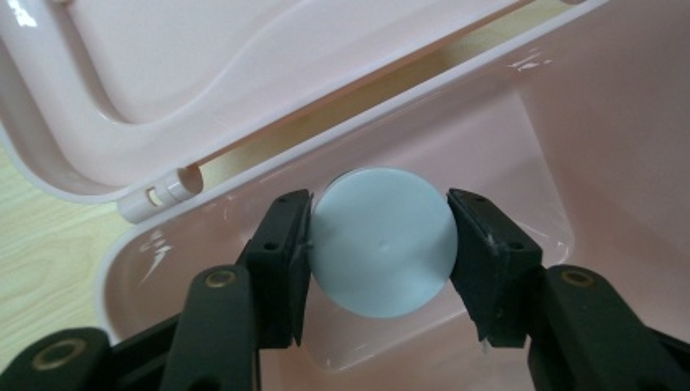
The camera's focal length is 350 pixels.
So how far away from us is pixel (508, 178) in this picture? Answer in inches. Roughly 9.2 inches from the viewpoint.
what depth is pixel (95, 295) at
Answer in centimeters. About 10.5 centimeters from the camera.
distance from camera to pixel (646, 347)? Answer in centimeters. 5.3 centimeters, roughly.
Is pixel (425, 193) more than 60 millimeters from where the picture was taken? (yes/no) Yes.
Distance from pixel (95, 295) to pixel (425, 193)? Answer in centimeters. Somewhere around 10.2 centimeters.
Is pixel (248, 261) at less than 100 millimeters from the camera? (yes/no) Yes.
